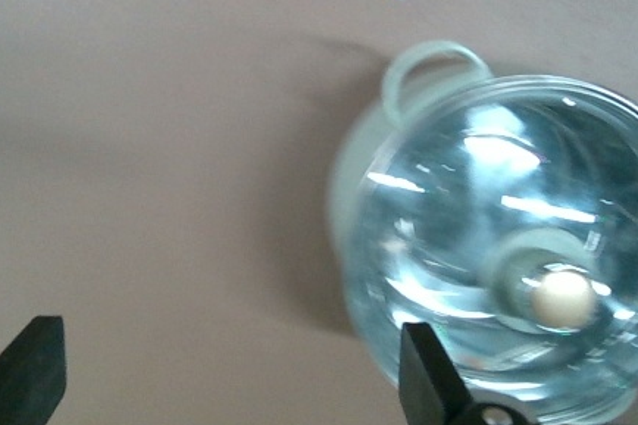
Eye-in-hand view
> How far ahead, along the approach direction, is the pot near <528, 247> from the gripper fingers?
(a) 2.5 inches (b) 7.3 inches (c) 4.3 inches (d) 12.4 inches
(b) 7.3 inches
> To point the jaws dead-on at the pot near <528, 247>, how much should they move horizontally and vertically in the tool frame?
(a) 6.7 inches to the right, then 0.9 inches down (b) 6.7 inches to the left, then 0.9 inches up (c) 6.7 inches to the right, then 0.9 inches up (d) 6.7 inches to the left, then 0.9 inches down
(a) 6.7 inches to the right, then 0.9 inches down
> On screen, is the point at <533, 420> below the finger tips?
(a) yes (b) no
(a) yes
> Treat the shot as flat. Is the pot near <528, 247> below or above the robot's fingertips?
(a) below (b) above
(b) above
